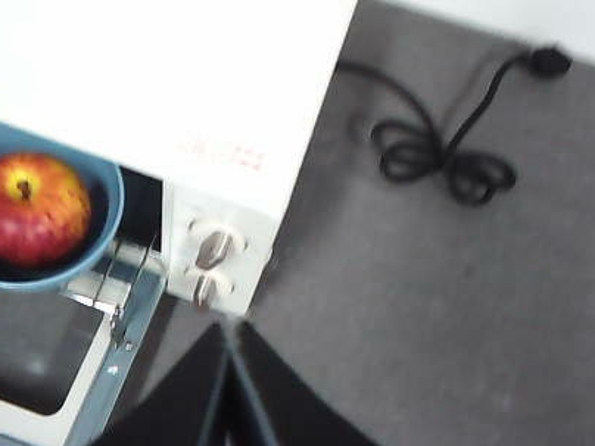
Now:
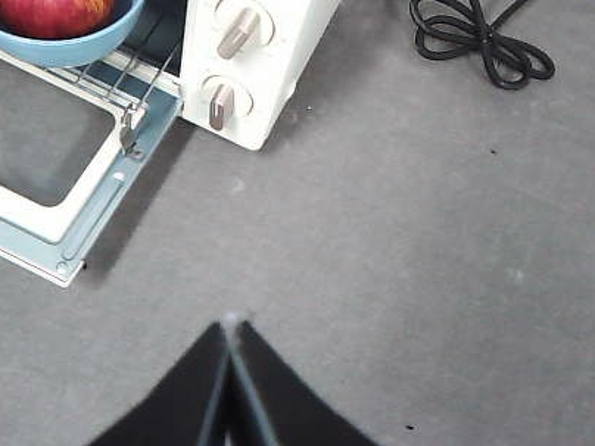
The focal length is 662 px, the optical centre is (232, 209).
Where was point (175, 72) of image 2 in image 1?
[157, 251]
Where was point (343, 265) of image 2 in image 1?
hidden
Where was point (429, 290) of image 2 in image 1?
[423, 430]
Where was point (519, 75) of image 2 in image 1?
[483, 189]
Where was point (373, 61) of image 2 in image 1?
[343, 193]
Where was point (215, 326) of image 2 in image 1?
on the gripper
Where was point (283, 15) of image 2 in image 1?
[254, 234]
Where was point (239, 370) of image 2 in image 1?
on the gripper
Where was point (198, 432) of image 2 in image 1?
on the gripper
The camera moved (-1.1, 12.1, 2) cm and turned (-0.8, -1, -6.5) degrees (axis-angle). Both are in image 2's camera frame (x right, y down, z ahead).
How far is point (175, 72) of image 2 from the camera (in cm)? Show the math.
In image 1: (157, 251)
Lens distortion: small
With the camera's turn undone = (157, 251) rotated by (0.8, 1, 6.5) degrees = (165, 234)
Shift in y = 234 − 72 = 162 px
Pixels from centre = 234 − 209 = 25 px
Depth = (focal length × move down − pixels from centre × move ahead) ÷ shift = (662 × 12.1 − 25 × 2) ÷ 162 = (8010.2 − 50) ÷ 162 = 7960.2 ÷ 162 = 49.1 cm
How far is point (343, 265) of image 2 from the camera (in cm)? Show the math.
In image 1: hidden, so can't triangulate
Depth by eye ≈ 50.0 cm
